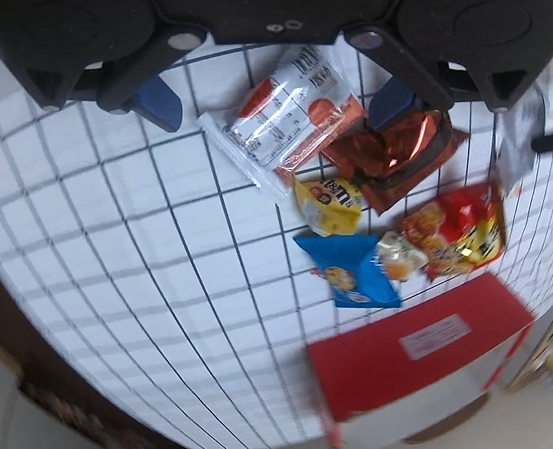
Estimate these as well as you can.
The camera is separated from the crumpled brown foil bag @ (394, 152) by 0.179 m.
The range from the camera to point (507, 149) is 0.247 m.
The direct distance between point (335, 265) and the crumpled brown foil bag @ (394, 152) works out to 0.101 m.
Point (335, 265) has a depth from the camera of 0.238 m.
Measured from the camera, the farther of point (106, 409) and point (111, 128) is point (106, 409).
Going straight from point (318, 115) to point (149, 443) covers 2.893 m.
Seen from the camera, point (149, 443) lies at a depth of 1.987 m.
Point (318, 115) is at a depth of 0.174 m.
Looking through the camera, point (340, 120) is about 0.179 m away.
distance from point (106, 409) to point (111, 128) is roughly 2.317 m
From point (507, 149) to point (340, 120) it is 0.212 m.
